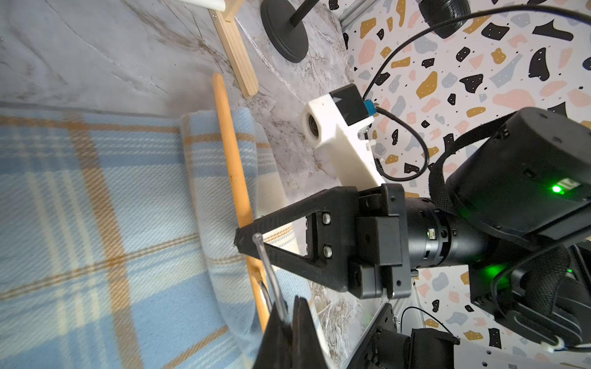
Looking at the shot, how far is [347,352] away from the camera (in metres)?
0.367

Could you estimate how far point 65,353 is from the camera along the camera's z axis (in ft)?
0.448

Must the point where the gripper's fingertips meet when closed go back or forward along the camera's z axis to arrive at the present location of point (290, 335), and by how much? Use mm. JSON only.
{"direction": "back", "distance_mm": 22}

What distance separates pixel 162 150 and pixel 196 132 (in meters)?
0.040

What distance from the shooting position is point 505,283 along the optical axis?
156 millimetres

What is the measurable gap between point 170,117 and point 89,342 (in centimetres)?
19.1

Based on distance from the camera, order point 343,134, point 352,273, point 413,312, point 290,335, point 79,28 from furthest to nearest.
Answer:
point 413,312 → point 79,28 → point 343,134 → point 352,273 → point 290,335

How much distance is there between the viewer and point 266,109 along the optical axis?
324 millimetres

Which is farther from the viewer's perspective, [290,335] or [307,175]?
[307,175]

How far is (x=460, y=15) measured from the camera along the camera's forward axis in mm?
271

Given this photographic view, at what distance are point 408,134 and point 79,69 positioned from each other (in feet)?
2.219

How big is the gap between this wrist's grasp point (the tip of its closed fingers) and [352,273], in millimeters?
55

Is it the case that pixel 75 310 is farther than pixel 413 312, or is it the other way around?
pixel 413 312

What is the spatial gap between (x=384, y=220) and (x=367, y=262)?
28 mm

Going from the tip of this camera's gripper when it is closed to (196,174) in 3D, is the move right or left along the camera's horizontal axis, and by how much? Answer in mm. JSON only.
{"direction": "left", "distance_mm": 85}

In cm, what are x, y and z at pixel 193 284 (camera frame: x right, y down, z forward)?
(-9.4, 8.3, 19.9)

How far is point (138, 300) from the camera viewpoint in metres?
0.168

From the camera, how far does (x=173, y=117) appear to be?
0.224 metres

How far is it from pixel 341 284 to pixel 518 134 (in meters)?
0.129

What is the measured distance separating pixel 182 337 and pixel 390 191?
20.8cm

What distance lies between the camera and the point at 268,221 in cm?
14.6

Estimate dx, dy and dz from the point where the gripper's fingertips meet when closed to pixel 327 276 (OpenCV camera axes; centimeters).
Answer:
(2.4, 0.3, 4.3)

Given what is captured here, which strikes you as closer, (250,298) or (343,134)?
(343,134)

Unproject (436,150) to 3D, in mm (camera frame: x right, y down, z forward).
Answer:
(396, -107, 568)

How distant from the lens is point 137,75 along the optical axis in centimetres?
20.7

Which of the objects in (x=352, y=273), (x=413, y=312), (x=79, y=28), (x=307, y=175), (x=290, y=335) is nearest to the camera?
(x=290, y=335)

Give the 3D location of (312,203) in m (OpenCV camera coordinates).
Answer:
(0.014, 0.008, 0.145)
